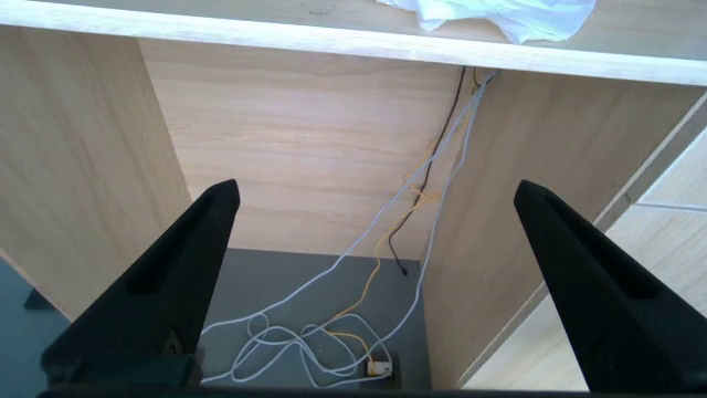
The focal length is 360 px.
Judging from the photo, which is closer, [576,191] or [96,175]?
[576,191]

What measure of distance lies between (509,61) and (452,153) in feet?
2.605

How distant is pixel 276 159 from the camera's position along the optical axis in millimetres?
1063

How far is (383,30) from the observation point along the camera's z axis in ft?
0.711

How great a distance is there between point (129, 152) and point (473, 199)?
2.622 feet

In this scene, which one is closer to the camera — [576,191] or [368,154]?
[576,191]

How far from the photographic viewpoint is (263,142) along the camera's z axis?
3.340 feet

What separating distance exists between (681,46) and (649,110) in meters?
0.205

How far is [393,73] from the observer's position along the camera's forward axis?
868 mm

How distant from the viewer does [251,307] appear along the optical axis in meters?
1.226

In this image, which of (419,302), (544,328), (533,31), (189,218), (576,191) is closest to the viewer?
(189,218)

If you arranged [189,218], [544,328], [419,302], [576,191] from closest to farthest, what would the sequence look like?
[189,218]
[576,191]
[544,328]
[419,302]

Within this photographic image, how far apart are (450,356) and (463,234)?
0.327 metres

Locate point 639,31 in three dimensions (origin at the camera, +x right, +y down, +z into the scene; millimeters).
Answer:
(195, -121, 253)

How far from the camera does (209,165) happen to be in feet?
3.547

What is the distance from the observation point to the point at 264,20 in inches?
8.44

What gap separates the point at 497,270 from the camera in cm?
73.9

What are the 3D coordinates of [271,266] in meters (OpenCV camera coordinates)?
(-0.301, 0.218, 1.326)

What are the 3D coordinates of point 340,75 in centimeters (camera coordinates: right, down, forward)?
(-3.4, -31.2, 87.7)

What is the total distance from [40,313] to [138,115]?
2.328 ft

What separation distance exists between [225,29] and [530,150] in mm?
580

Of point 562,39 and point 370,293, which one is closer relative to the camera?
point 562,39

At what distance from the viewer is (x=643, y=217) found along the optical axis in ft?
1.445
